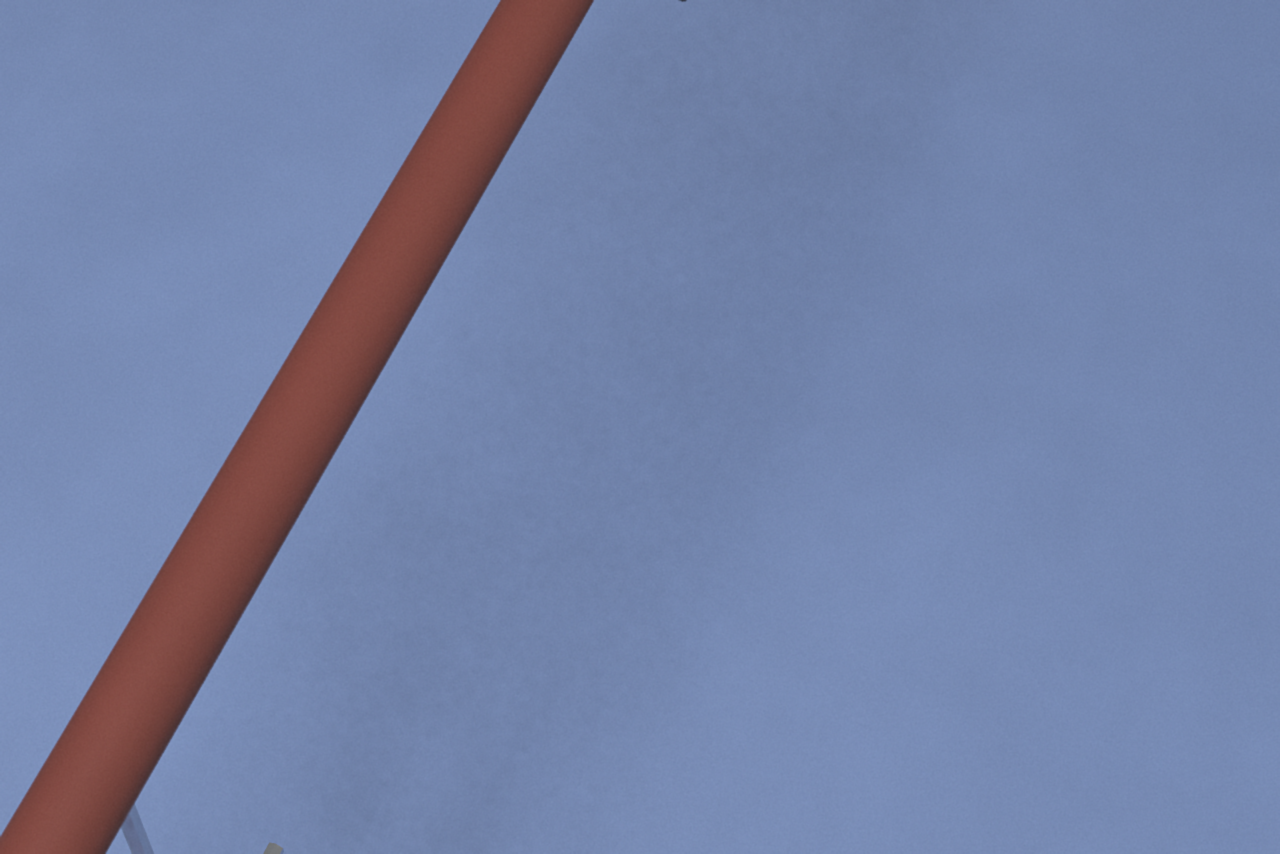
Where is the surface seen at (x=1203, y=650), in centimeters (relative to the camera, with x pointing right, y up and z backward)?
(13.0, -5.1, -51.5)

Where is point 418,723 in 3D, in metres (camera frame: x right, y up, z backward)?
(-0.050, -0.067, -0.508)

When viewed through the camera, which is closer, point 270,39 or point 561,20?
point 561,20

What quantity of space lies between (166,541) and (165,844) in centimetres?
7.5

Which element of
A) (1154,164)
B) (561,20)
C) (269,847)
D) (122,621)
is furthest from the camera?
(1154,164)

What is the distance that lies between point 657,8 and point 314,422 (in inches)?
11.78

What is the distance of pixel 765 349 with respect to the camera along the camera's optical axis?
1.821ft

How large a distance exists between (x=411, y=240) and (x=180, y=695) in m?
0.080

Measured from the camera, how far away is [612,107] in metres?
0.591

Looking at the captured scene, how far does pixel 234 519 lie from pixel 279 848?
10.5 centimetres

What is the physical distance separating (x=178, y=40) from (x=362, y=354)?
0.289 meters

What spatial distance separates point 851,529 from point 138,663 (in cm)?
24.7

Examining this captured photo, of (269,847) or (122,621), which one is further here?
(122,621)

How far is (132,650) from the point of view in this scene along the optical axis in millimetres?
316

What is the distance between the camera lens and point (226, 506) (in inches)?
12.87

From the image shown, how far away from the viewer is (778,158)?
583 mm

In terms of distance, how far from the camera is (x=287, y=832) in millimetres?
495

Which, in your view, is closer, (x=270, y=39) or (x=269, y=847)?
(x=269, y=847)

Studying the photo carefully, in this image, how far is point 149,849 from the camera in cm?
34.2

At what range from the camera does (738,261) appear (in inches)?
22.34

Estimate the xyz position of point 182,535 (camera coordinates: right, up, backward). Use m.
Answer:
(-0.067, -0.016, -0.328)

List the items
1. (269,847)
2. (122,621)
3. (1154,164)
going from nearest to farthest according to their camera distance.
1. (269,847)
2. (122,621)
3. (1154,164)

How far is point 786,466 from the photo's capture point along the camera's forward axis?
539 mm
